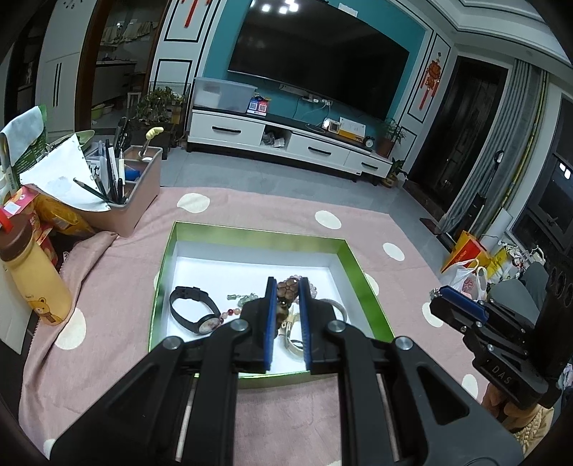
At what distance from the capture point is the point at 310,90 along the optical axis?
1.725m

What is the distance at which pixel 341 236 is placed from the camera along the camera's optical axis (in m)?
0.510

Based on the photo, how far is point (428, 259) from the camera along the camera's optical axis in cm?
145.2

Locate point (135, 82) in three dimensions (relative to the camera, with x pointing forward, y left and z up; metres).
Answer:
(2.259, 2.353, 2.251)

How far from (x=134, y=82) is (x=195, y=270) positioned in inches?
148.22

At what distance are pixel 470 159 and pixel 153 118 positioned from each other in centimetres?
351.9

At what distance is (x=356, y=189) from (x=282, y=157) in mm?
789

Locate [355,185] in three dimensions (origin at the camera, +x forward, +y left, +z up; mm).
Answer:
(2139, -706, 427)

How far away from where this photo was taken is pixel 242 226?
1.420ft

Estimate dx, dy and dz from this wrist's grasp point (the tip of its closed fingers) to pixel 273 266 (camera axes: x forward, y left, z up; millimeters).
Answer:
(237, 22, -31)

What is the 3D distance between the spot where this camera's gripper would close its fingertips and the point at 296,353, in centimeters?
17.1

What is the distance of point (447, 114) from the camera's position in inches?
81.77

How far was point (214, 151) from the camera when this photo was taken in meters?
1.712

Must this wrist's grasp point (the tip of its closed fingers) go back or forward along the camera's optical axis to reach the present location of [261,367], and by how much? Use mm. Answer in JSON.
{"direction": "back", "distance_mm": 65}

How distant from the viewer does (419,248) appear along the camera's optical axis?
154.8 cm

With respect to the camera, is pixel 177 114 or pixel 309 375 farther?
pixel 177 114

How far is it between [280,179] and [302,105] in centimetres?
80.9

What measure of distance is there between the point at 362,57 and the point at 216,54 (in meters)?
1.349

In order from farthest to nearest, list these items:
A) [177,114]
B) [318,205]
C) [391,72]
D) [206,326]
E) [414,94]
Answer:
[414,94]
[391,72]
[177,114]
[318,205]
[206,326]

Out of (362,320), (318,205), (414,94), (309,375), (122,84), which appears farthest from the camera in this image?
(122,84)

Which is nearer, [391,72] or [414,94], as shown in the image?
[391,72]

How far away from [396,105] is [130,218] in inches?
102.95

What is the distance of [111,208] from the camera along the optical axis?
26.4 cm

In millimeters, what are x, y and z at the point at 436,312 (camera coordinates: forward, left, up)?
(140, -123, -69)

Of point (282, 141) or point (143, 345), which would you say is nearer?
point (143, 345)

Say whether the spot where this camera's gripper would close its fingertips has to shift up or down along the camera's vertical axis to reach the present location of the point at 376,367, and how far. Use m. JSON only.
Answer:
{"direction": "down", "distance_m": 0.018}

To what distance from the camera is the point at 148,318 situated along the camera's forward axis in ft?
0.736
